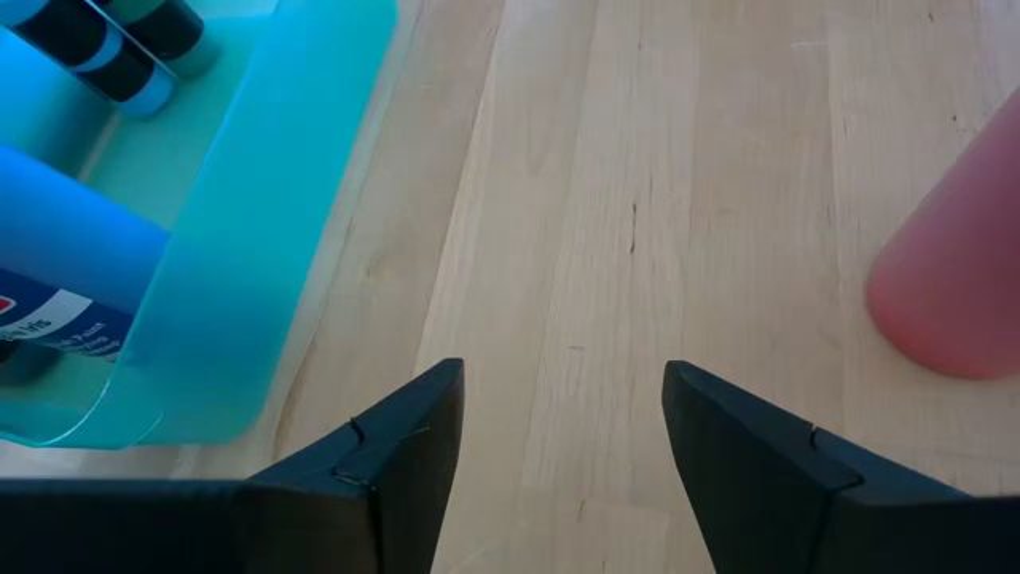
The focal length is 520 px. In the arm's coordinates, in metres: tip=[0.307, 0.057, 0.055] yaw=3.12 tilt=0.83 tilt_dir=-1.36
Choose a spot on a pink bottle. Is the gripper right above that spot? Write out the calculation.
Pink bottle: at (944, 281)
Going straight down, the gripper lands at: (596, 436)
Error right in the image ~ 0.090 m
Error up in the image ~ 0.026 m
Image right, in the arm's axes = (cos(yaw), sin(yaw)) = (cos(3.12), sin(3.12)) = (-1.000, 0.022)
Image up, in the arm's axes = (-sin(yaw), cos(yaw)) = (-0.022, -1.000)
Move = error right * image right + error up * image up = 0.090 * (-1.000, 0.022) + 0.026 * (-0.022, -1.000) = (-0.091, -0.024) m
New position = tip + move = (0.307, 0.057) + (-0.091, -0.024) = (0.216, 0.033) m
Distance to move = sqrt((-0.091)**2 + (-0.024)**2) = 0.094 m
Lined up (within 0.02 m)? 0.094 >= 0.02, so no
